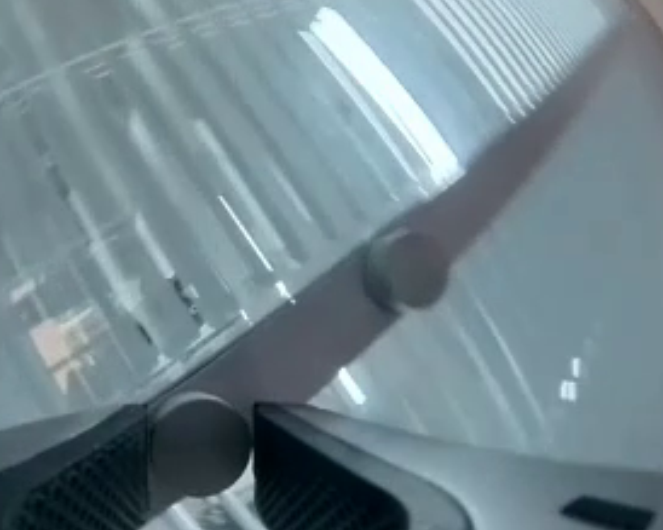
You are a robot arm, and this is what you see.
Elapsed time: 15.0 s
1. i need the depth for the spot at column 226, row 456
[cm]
10.1 centimeters.
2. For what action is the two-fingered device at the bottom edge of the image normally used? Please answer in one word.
Gripping
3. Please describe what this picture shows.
A two-fingered gripper is positioned around a round, knob-like part on a greyish diagonal strip that carries a second similar part, next to a shiny, reflective surface with streaks of light.
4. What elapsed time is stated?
The stated elapsed time is 15.0 s.
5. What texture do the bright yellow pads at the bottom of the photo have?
The pads are black, with a ridged texture.
